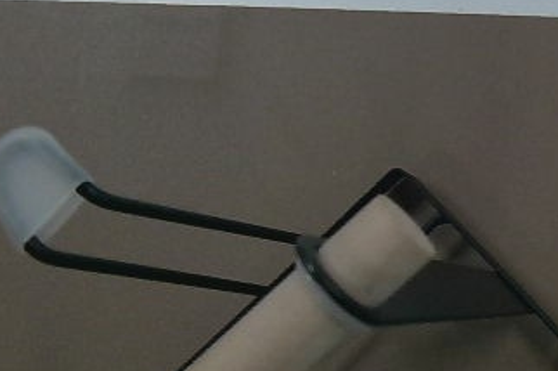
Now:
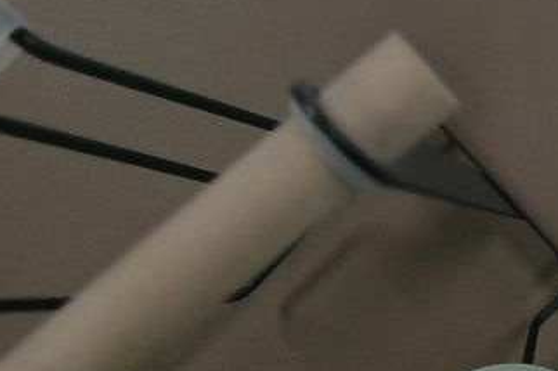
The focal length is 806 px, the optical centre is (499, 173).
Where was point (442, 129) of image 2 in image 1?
[457, 232]
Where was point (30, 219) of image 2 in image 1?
[89, 317]
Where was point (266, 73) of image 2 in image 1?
[301, 181]
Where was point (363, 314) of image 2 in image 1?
out of view
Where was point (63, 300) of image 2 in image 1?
out of view
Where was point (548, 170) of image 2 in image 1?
out of view
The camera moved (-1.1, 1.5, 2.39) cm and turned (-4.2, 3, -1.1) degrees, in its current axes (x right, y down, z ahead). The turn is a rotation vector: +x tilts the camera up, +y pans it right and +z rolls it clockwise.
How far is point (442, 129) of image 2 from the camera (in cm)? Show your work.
In image 1: (457, 232)
Lens distortion: small
With the camera's turn undone = (457, 232) rotated by (4.2, -3, 1.1) degrees = (414, 172)
Shift in y = 172 − 129 = 43 px
Pixels from centre = 172 − 173 = -1 px
Depth = (focal length × move down − pixels from centre × move ahead) / shift = (806 × 1.5 − (-1) × 2.39) / 43 = (1209 − (-2.39)) / 43 = 1211.39 / 43 = 28.2 cm
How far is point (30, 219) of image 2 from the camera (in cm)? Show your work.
In image 1: (89, 317)
Lens distortion: small
With the camera's turn undone = (89, 317) rotated by (4.2, -3, 1.1) degrees = (37, 252)
Shift in y = 252 − 219 = 33 px
Pixels from centre = 252 − 173 = 79 px
Depth = (focal length × move down − pixels from centre × move ahead) / shift = (806 × 1.5 − 79 × 2.39) / 33 = (1209 − 188.81) / 33 = 1020.19 / 33 = 30.9 cm
